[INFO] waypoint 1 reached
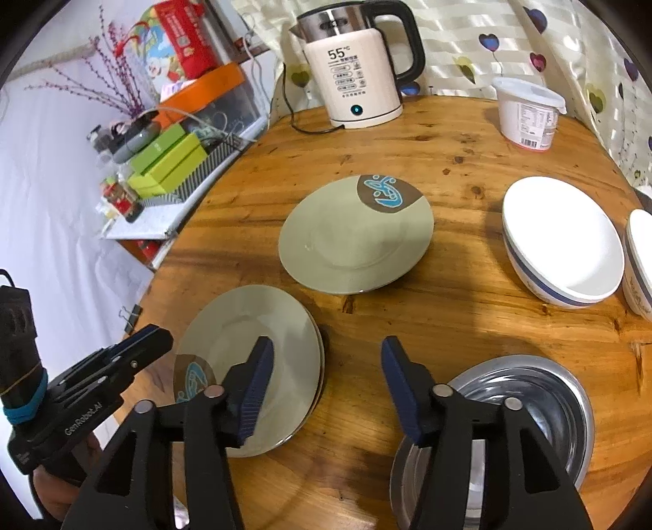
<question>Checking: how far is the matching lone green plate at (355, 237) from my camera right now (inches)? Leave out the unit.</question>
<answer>9.4</answer>
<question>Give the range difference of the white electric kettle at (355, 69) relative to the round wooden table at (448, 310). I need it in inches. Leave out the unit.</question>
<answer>4.7</answer>
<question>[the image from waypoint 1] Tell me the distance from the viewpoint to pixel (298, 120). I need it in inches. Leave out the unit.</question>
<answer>20.2</answer>
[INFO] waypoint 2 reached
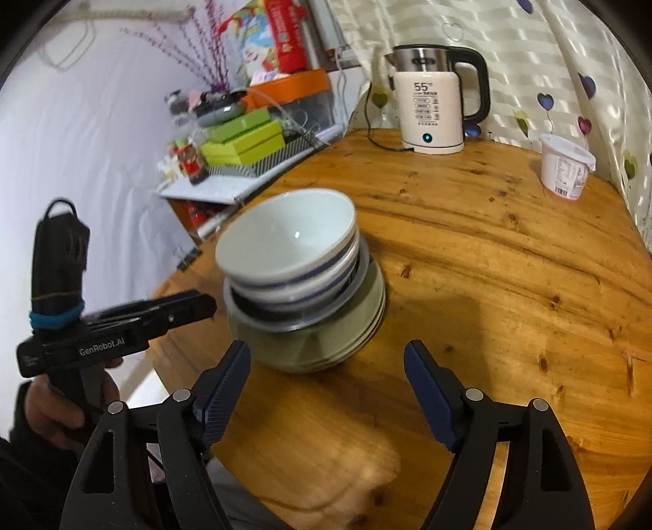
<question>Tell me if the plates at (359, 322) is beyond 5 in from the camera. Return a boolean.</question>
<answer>true</answer>
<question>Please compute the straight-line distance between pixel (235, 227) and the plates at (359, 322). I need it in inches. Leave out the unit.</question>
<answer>5.2</answer>
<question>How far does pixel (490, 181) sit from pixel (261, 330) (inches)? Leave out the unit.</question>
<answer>16.4</answer>
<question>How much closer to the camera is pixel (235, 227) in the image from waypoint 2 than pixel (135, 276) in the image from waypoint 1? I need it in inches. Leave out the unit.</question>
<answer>29.0</answer>
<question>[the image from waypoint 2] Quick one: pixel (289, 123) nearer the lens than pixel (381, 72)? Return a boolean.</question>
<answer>false</answer>
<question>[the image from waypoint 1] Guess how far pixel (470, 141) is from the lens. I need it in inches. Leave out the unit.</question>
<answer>11.0</answer>
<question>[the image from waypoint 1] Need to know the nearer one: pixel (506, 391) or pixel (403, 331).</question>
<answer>pixel (506, 391)</answer>
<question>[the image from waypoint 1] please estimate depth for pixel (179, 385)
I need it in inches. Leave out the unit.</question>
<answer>7.5</answer>
